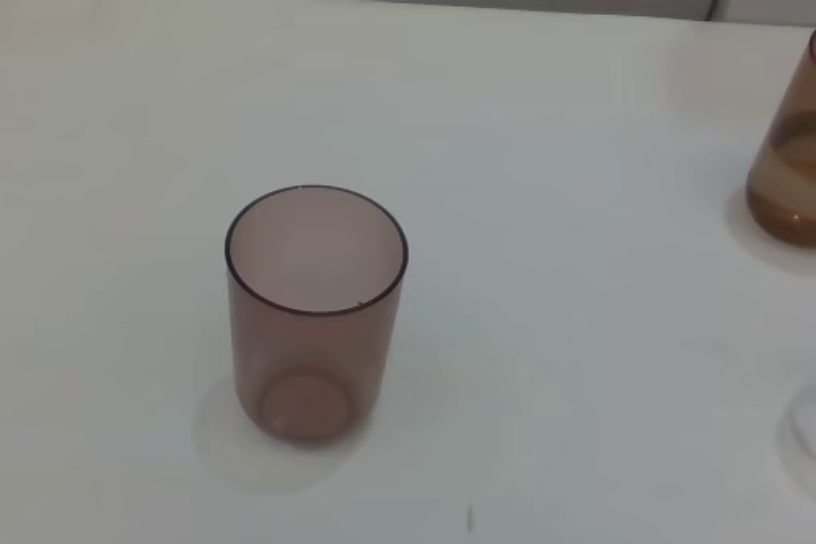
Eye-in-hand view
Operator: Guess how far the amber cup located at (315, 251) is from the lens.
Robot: 38.8 cm.
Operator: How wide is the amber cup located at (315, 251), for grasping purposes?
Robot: 6.0 cm.
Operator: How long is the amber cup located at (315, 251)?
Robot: 10.3 cm.
